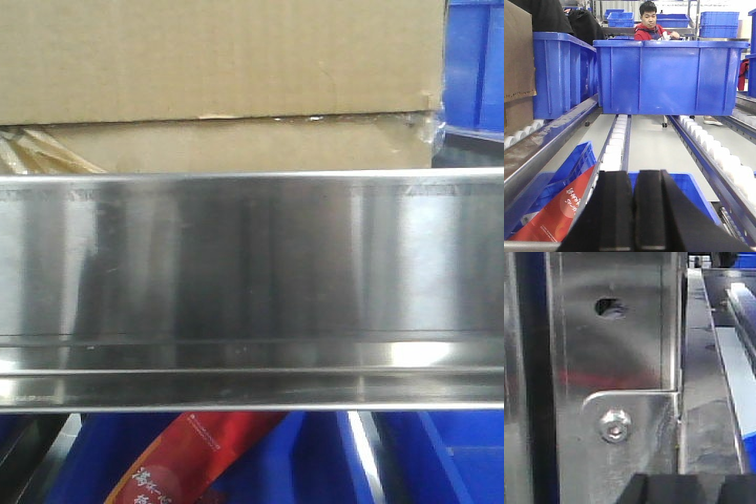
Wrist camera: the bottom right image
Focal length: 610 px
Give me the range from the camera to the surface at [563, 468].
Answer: About 10.0 in.
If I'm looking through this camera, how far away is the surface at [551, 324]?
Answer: Close to 9.2 in.
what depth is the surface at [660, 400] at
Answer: 9.4 in from the camera.
